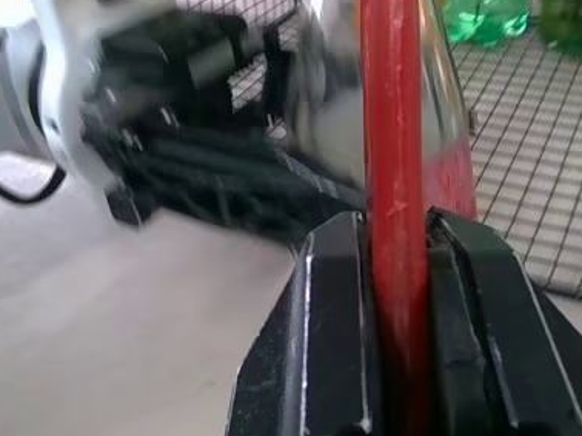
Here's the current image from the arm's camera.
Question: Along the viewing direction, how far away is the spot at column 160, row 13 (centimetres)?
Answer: 19 cm

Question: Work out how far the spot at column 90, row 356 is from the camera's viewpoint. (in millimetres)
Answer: 267 mm

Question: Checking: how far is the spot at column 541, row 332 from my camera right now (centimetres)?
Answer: 6 cm

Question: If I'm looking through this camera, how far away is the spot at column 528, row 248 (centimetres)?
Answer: 26 cm

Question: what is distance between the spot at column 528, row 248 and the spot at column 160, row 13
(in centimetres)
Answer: 18 cm

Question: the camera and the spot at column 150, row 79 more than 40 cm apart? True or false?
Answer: false

